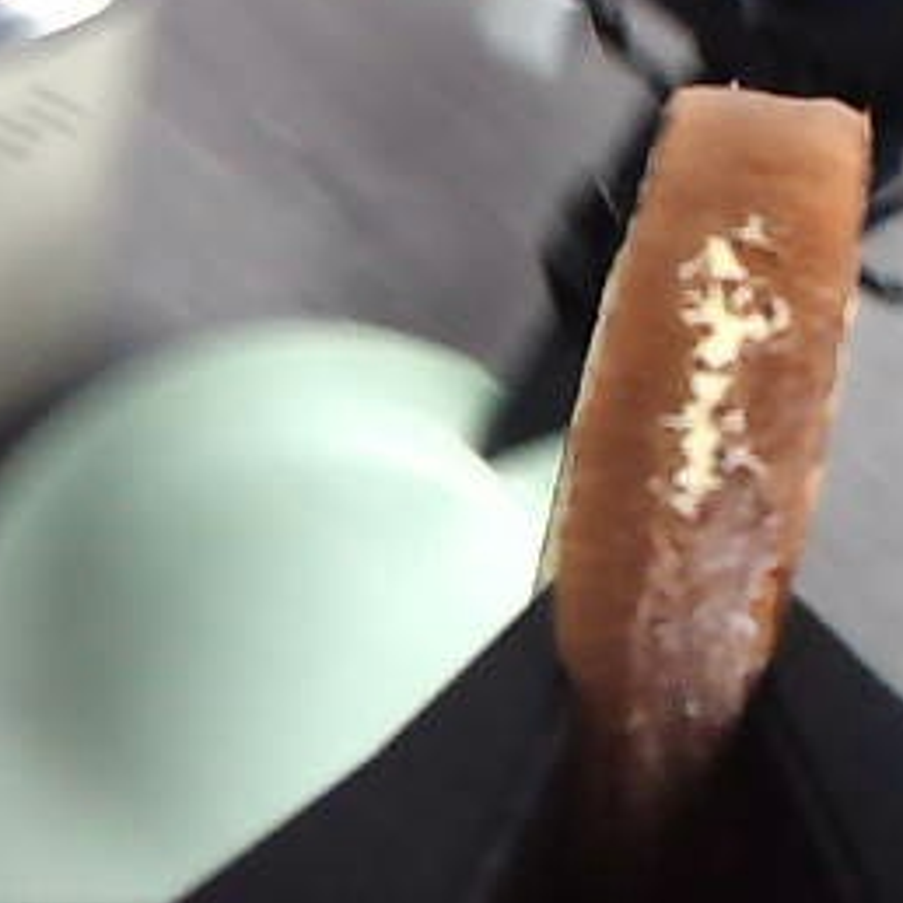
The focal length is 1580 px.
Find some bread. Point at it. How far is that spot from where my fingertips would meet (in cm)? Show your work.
Where the fingertips would meet: pixel (662, 609), depth ≈ 13.3 cm
Bread: pixel (708, 393), depth ≈ 9.9 cm
Forward = object depth - fingertip depth = 9.9 - 13.3 = -3.4 cm
Right of the fingertips ≈ 0.3 cm
Down from the fingertips ≈ -2.0 cm
Straight-line distance = √(forward² + right² + down²) = √((-3.4)² + 0.3² + (-2.0)²) = 4.0 cm
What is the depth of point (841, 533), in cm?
55.6
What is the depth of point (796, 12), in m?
0.367
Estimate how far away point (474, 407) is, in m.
0.521
